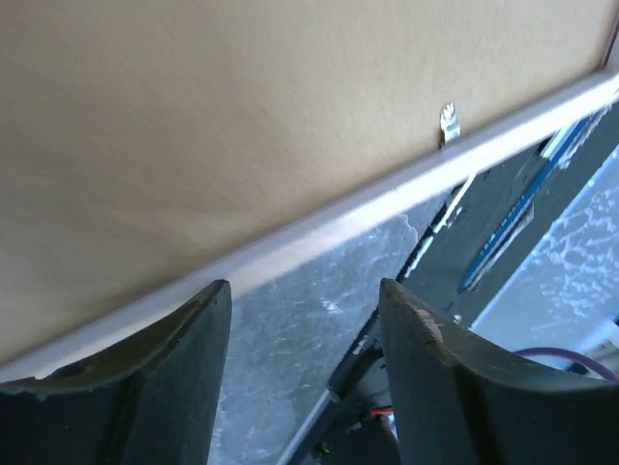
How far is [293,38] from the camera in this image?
4.86 inches

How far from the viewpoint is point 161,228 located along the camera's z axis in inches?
5.71

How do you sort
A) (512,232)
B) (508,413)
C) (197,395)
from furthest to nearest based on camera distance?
(512,232) → (197,395) → (508,413)

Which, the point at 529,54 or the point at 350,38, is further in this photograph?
the point at 529,54

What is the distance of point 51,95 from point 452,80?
0.424ft

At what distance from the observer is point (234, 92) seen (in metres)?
0.127

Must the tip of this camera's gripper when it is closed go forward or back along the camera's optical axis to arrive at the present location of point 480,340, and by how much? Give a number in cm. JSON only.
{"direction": "back", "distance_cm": 5.9}

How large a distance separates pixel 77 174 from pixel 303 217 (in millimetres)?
82

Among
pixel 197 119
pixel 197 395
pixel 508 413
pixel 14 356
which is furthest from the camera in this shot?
pixel 14 356

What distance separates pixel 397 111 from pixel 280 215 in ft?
0.189

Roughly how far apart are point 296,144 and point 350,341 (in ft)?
0.537

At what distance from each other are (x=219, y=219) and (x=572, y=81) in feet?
0.541

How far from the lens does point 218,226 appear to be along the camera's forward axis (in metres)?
0.155

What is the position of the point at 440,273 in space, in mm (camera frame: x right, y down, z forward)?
(82, 26, 262)

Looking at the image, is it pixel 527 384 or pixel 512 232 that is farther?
pixel 512 232

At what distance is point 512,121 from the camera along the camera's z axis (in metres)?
0.178

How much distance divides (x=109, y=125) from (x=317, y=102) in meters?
0.064

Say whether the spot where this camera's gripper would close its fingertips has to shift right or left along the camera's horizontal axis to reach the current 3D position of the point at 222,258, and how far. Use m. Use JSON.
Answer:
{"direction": "left", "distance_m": 0.032}

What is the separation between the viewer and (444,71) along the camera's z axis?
149mm

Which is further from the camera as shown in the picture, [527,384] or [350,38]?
[350,38]

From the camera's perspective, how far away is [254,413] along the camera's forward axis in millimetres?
270

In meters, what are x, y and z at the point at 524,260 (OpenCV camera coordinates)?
(0.159, 0.020, 0.307)

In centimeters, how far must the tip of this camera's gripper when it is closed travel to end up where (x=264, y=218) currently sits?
3.1

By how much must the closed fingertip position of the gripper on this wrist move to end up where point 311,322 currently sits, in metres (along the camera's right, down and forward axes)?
(0.004, 0.031, 0.084)

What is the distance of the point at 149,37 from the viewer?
11.0 cm

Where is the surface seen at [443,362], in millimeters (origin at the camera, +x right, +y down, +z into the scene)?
(25, 24, 78)

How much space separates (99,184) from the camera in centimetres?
12.6
